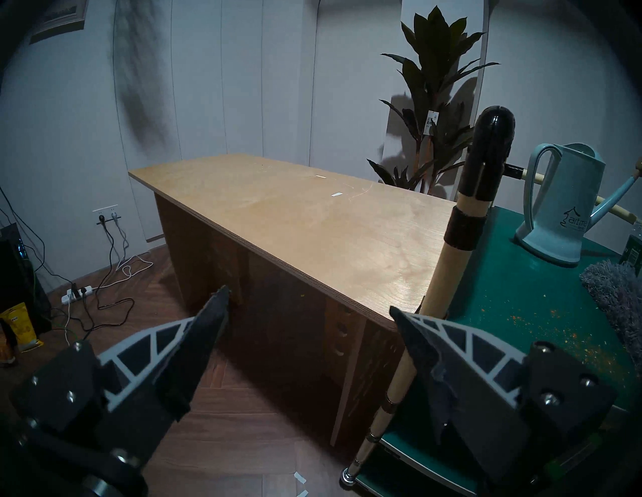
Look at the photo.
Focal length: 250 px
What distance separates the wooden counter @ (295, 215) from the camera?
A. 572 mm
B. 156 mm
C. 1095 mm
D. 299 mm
A
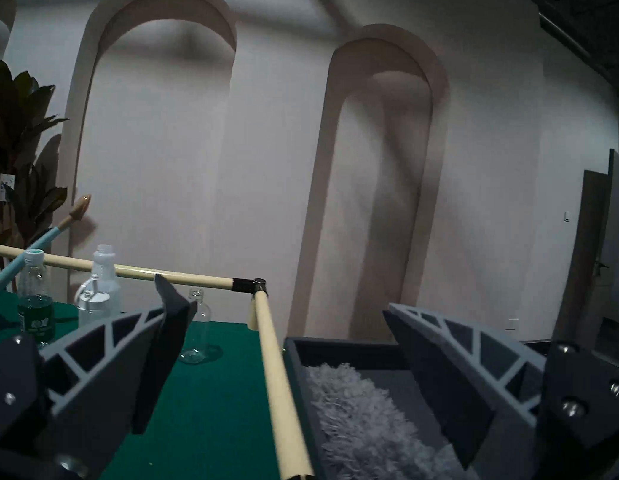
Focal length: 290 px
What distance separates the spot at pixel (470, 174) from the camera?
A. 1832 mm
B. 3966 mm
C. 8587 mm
A
